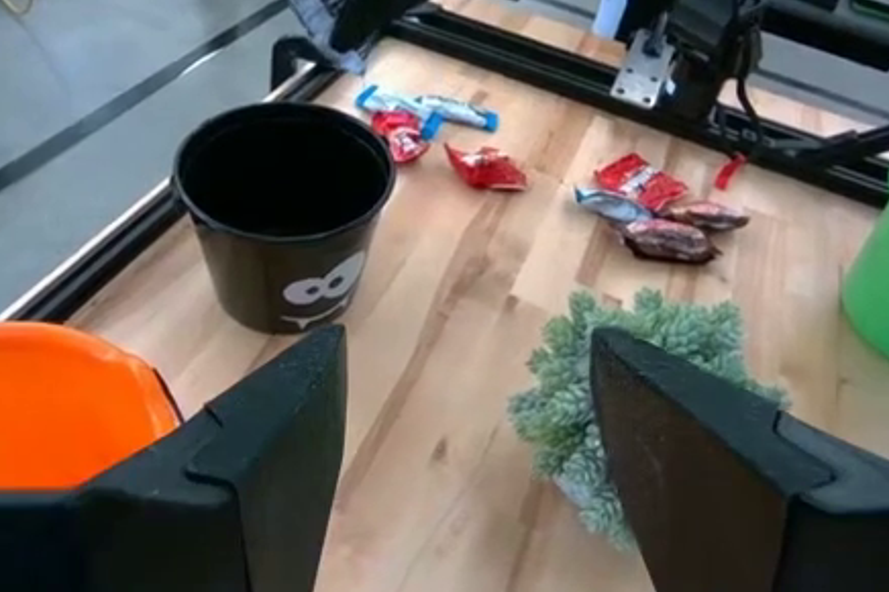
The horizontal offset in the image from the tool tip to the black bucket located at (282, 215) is 117 millimeters left.
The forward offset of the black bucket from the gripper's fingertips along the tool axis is 419 millimeters.
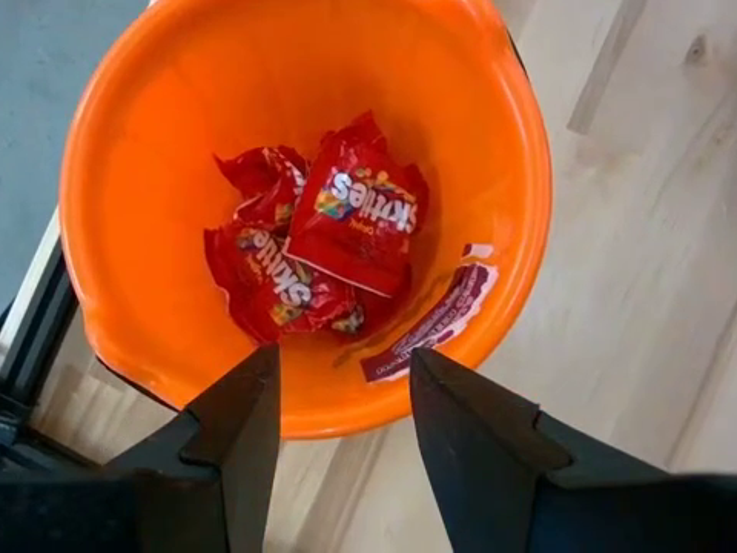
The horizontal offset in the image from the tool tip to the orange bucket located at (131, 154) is 79 millimeters left.
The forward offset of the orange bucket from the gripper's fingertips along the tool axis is 106 millimeters.
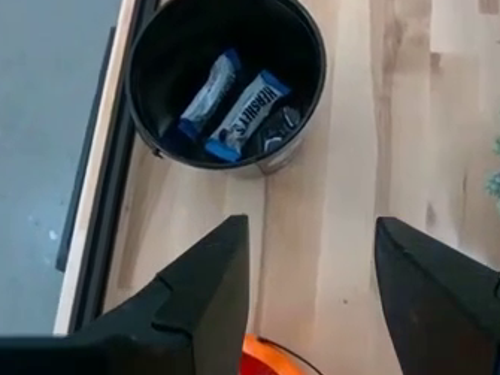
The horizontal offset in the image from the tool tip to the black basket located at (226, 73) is 51 millimeters left.
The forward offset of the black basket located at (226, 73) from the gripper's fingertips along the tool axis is 342 millimeters.
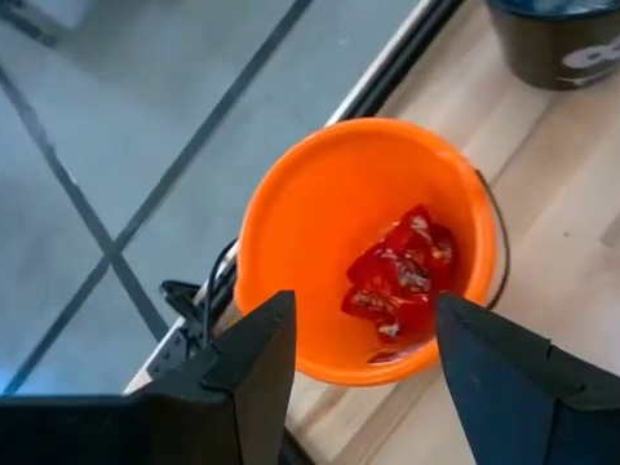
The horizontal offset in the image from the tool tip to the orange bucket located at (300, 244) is 34 millimeters left.
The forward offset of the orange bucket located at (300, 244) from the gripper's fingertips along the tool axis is 212 millimeters.
